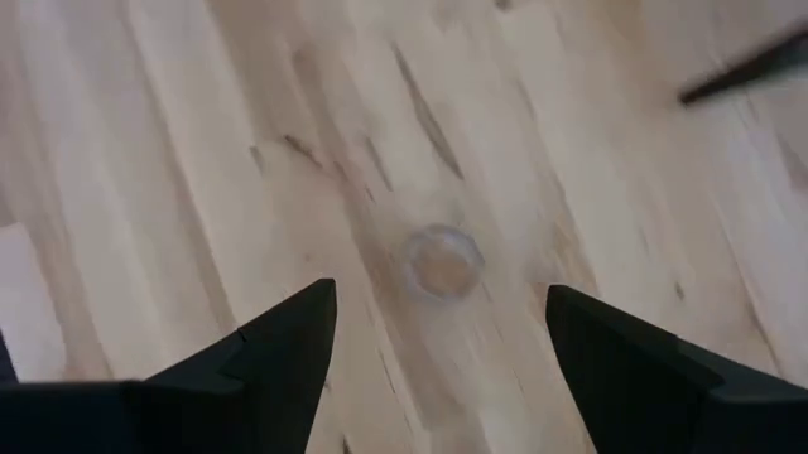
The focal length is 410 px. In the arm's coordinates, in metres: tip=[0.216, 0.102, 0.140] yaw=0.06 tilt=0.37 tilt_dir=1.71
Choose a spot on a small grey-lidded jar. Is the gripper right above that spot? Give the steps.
Small grey-lidded jar: pixel (441, 262)
Where the gripper would land: (430, 262)
Offset right in the image ≈ 0.007 m
Offset up in the image ≈ 0.000 m
Image right, in the arm's axes = (cos(yaw), sin(yaw)) = (cos(0.06), sin(0.06)) = (0.998, 0.060)
Image up, in the arm's axes = (-sin(yaw), cos(yaw)) = (-0.060, 0.998)
Move = offset right * image right + offset up * image up = 0.007 * (0.998, 0.060) + 0.000 * (-0.060, 0.998) = (0.007, 0.000) m
Target = tip + move = (0.216, 0.102) + (0.007, 0.000) = (0.223, 0.102) m
Distance to move = sqrt(0.007^2 + 0.000^2) = 0.007 m
Lined up (within 0.02 m)? 0.007 < 0.02, so yes
